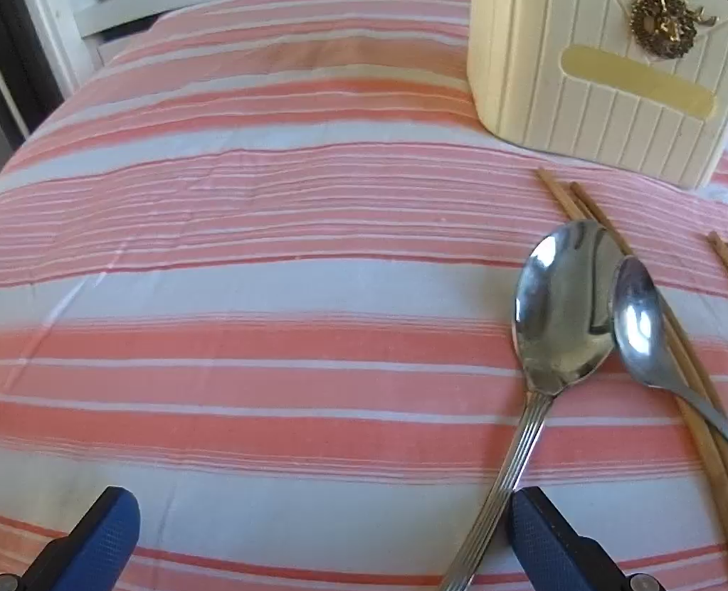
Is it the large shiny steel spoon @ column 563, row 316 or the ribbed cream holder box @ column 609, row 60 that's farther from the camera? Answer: The ribbed cream holder box is farther.
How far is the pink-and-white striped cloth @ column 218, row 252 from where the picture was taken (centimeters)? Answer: It's 16.6 cm away.
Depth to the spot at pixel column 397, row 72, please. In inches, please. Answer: 10.9 in, roughly.
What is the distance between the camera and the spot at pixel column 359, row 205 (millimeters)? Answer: Depth: 182 mm.
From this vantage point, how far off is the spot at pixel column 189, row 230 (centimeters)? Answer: The spot at pixel column 189, row 230 sits about 17.7 cm away.
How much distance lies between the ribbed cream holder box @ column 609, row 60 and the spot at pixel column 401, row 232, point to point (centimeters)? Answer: Just about 14.4 cm.
